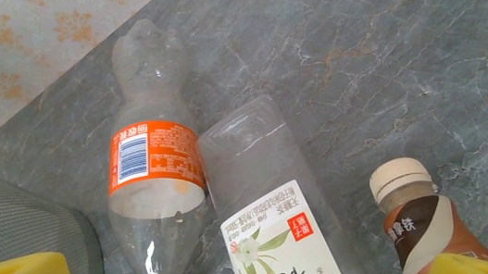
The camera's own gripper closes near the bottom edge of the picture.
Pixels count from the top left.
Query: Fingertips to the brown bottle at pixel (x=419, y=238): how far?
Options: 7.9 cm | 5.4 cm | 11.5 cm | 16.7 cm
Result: 11.5 cm
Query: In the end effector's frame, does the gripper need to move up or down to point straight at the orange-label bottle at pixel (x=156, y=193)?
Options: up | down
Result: down
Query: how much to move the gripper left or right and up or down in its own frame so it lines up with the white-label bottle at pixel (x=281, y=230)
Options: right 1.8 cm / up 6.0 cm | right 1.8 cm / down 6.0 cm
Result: right 1.8 cm / down 6.0 cm
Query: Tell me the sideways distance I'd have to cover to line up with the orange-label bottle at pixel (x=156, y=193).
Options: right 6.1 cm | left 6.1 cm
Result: left 6.1 cm
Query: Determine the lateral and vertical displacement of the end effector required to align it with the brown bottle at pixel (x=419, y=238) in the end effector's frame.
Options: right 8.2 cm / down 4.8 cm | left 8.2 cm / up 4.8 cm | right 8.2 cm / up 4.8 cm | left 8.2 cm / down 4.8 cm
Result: right 8.2 cm / down 4.8 cm
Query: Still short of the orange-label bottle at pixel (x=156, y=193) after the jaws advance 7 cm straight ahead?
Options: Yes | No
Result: Yes
